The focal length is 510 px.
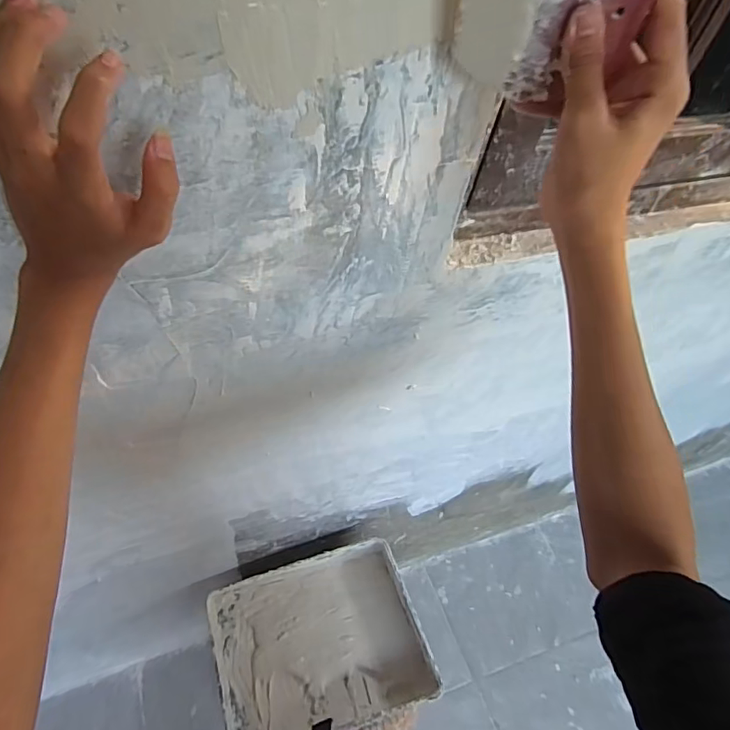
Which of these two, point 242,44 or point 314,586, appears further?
point 314,586

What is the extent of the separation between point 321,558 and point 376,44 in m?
0.85

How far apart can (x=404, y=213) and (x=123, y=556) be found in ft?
2.15

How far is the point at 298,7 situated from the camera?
278 millimetres

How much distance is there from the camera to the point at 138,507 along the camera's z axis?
654mm

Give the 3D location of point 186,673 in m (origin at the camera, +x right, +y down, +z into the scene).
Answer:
(-0.439, 0.756, 1.220)

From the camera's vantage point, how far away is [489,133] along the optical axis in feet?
1.42

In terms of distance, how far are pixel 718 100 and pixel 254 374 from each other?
53.1 cm

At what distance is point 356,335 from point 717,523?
168.1cm

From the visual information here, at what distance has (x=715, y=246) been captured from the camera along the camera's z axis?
642 millimetres

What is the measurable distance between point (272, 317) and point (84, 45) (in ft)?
0.82

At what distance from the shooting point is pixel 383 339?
54.6 cm

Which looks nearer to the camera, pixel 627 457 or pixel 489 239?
pixel 627 457

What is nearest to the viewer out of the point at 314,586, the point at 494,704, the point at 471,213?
the point at 471,213

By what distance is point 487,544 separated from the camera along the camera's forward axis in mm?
1531

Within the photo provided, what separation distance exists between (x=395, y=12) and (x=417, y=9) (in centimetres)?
1.4

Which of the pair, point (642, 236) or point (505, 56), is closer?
point (505, 56)

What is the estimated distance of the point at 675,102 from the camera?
0.29 metres

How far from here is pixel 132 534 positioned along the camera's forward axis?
70.2 cm

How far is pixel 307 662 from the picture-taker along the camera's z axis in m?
0.88

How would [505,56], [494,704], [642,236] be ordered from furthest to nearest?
[494,704]
[642,236]
[505,56]

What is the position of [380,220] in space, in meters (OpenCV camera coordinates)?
(0.011, -0.117, 0.417)

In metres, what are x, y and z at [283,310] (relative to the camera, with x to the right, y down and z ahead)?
(-0.075, -0.049, 0.457)
